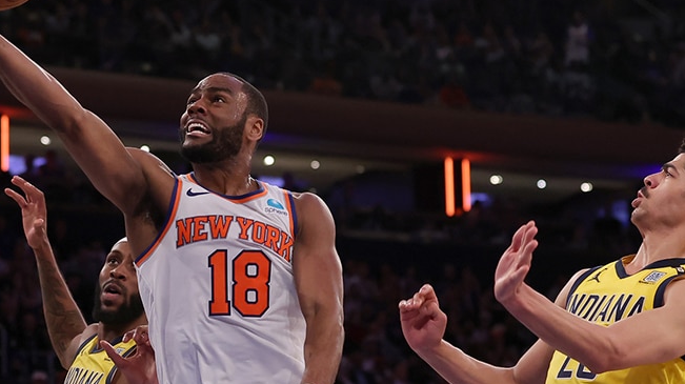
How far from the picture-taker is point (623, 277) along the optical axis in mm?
4644

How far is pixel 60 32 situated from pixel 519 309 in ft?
47.0

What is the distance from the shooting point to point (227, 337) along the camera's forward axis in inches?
180

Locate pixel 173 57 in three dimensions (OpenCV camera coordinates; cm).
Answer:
(-206, -164, 1834)

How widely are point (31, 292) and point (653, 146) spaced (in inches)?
365

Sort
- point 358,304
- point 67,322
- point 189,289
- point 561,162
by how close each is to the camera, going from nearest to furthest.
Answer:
point 189,289 → point 67,322 → point 358,304 → point 561,162

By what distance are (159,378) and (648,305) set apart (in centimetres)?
152

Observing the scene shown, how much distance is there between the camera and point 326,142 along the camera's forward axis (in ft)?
66.1

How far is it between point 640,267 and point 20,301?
1190 centimetres

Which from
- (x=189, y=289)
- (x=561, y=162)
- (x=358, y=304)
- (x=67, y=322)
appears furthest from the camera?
(x=561, y=162)

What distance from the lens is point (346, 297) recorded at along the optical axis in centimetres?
1796

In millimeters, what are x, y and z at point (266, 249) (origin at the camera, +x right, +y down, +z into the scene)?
(-235, 179, 4669)

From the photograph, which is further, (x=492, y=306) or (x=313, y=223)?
(x=492, y=306)

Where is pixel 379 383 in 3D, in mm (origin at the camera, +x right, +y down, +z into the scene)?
(394, 2051, 16152)

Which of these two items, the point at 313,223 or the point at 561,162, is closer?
the point at 313,223

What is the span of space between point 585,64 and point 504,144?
1.57 meters

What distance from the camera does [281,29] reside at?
1898cm

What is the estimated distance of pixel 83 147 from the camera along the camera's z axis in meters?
4.38

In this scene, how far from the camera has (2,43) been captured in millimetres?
4285

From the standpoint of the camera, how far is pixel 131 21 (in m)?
18.3

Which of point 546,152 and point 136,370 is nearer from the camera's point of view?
point 136,370

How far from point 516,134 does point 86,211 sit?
6067mm

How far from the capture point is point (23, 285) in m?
16.1
